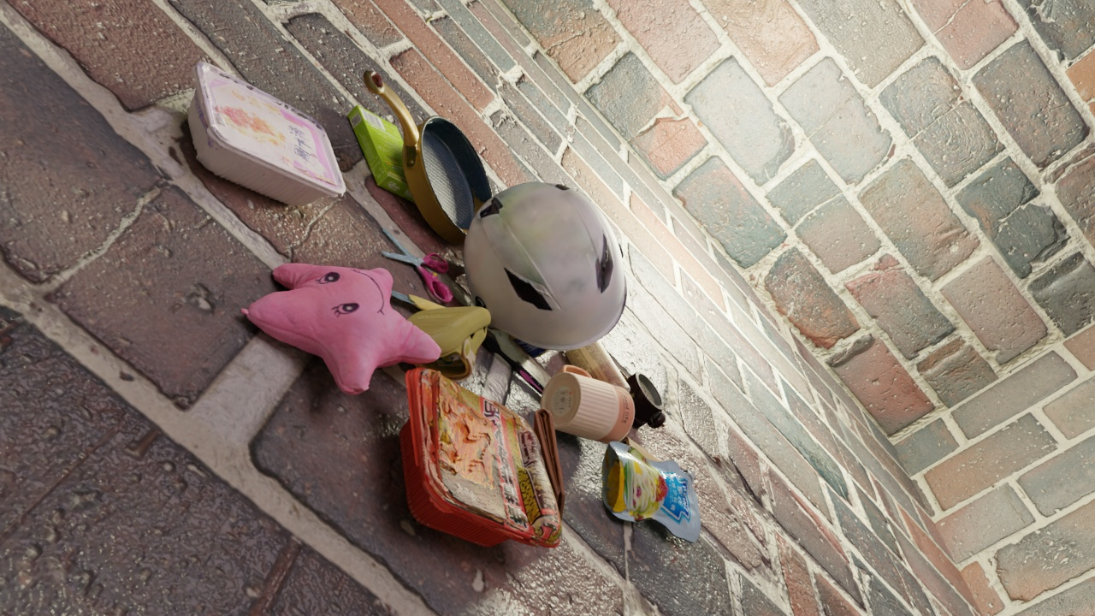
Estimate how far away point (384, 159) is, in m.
1.161
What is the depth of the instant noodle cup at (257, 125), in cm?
87.9
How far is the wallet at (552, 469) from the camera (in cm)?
88.6
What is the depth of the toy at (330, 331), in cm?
76.0
